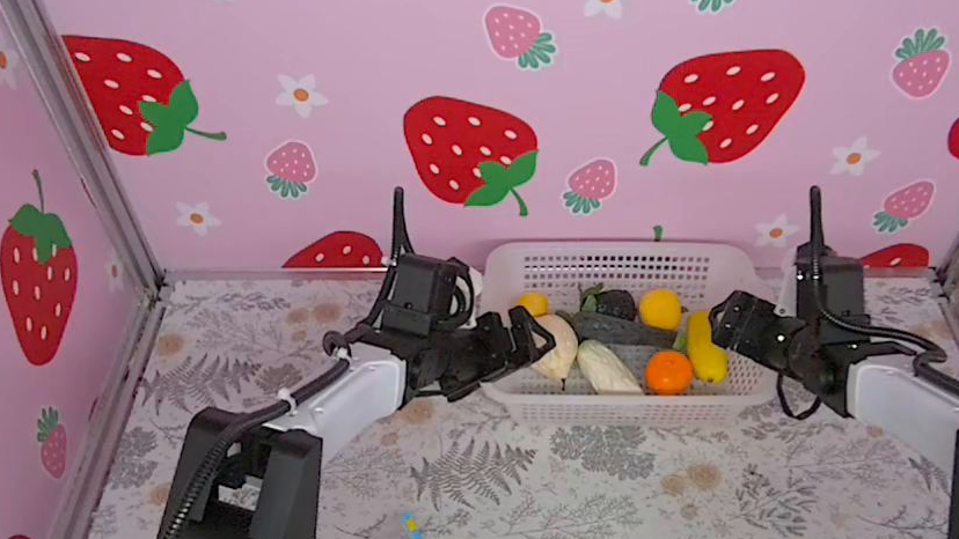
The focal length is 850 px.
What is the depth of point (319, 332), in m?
1.180
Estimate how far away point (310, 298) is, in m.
1.217
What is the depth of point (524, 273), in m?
1.147
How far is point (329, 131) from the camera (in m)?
1.093
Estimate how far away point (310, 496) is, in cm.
58.7
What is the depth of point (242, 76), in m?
1.033
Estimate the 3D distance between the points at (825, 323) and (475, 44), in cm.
52.0
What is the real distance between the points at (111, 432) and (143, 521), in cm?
17.3
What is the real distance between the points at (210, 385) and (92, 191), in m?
0.301
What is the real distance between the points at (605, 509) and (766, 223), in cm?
49.9
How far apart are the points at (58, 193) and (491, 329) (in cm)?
58.8
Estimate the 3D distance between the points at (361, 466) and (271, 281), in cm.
35.1
